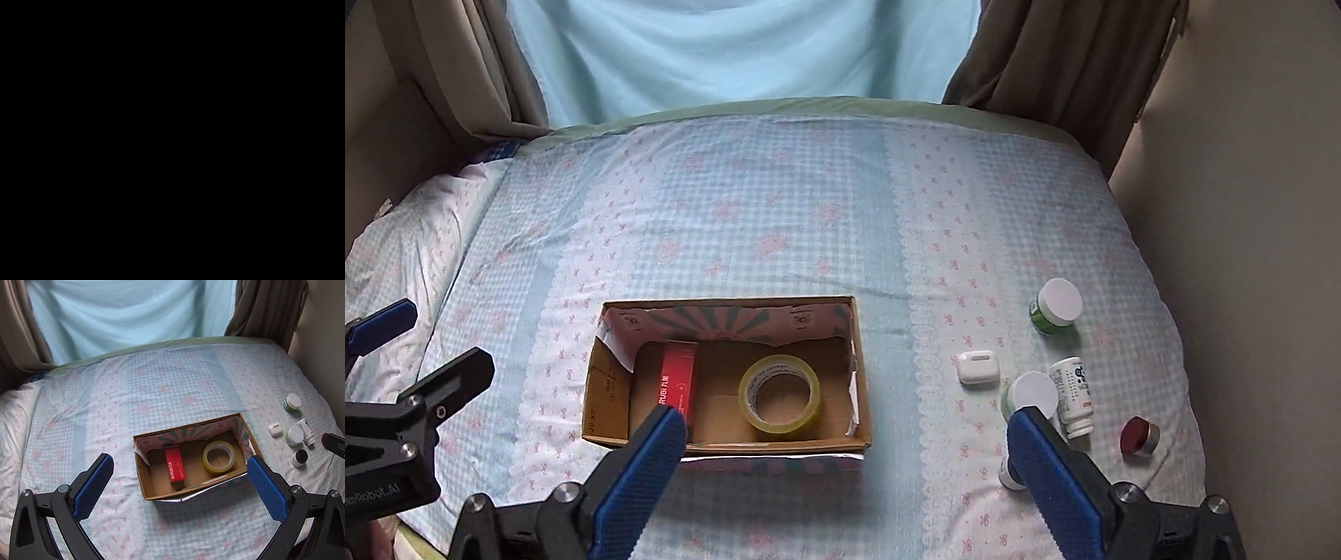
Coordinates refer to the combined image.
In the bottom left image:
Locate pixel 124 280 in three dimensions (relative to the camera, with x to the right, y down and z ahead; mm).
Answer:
(-286, -763, 592)

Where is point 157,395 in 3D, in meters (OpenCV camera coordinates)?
(-0.056, -0.091, 0.598)

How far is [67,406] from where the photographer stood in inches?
23.52

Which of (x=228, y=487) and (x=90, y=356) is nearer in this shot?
(x=228, y=487)

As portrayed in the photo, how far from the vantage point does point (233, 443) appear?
48.5 centimetres

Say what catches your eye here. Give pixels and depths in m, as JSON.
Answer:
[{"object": "red carton", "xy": [175, 468], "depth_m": 0.421}, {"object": "yellow tape roll", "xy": [219, 456], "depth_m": 0.467}, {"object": "blue checked sheet", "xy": [155, 397], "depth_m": 0.595}, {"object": "black-capped jar", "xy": [299, 458], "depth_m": 0.392}, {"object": "blue cloth", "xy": [129, 304], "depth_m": 0.732}, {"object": "white bottle", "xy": [306, 430], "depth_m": 0.439}]

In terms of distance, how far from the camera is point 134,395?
1.986ft

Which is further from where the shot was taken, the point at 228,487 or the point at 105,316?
the point at 105,316

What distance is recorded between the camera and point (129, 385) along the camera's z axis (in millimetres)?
634

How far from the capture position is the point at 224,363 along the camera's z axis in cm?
67.8

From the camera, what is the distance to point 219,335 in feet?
3.363

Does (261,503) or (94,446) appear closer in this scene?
(261,503)

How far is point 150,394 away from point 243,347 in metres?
0.574

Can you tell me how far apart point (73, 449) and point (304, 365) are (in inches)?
53.95

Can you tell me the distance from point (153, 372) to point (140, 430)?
0.275m

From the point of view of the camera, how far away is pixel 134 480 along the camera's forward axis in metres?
0.447

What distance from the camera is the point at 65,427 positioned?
0.545m

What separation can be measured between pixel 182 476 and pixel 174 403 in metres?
0.272
